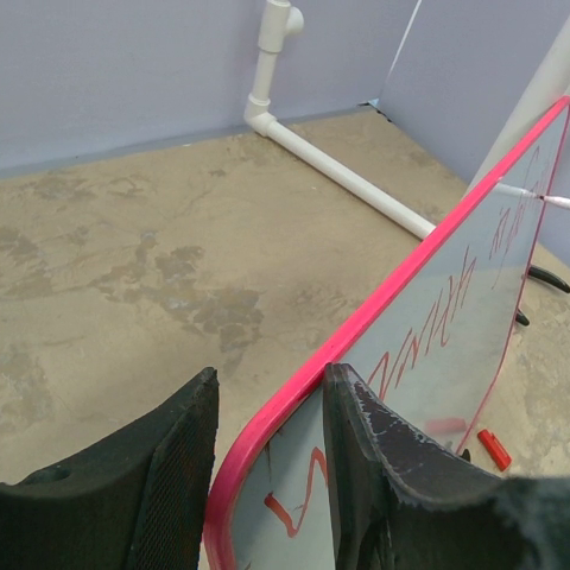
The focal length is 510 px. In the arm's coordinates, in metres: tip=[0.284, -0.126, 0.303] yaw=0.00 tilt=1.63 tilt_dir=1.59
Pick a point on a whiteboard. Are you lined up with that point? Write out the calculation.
Whiteboard: at (422, 341)
Spot straight below the gripper: (278, 373)
Error right in the picture ≈ 0.076 m
Error up in the picture ≈ 0.063 m
Picture right, in the arm's axes = (cos(yaw), sin(yaw)) = (cos(0.00), sin(0.00)) = (1.000, 0.000)
Picture up, in the arm's axes = (-sin(yaw), cos(yaw)) = (0.000, 1.000)
Move = error right × picture right + error up × picture up = 0.076 × (1.000, 0.000) + 0.063 × (0.000, 1.000) = (0.076, 0.063) m
Goal = tip + move = (0.284, -0.126) + (0.076, 0.063) = (0.360, -0.063) m
Distance to move = √(0.076² + 0.063²) = 0.099 m
Lined up (within 0.02 m)? 0.099 ≥ 0.02, so no
